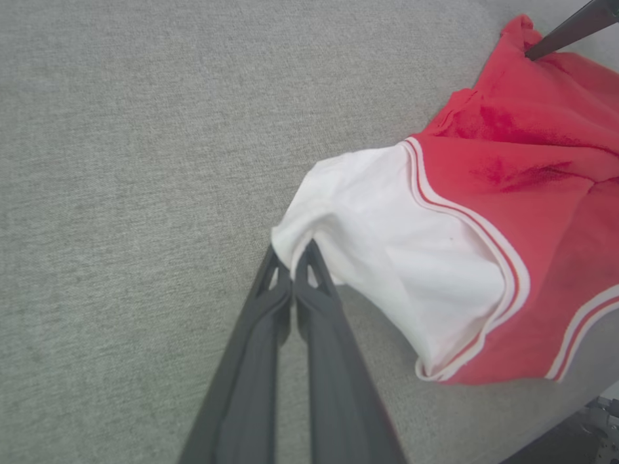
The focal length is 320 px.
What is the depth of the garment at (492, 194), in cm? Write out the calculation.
Real size ≈ 16.6 cm
Opposite edges: (434, 117), (590, 326)
Size in pixels = sqrt((590 - 434)^2 + (326 - 117)^2) = 261 px
Depth = focal length * real size / size in pixels = 320 * 16.6 / 261 = 20.4 cm
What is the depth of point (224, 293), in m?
0.155
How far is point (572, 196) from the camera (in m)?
0.201
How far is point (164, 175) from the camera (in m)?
0.168
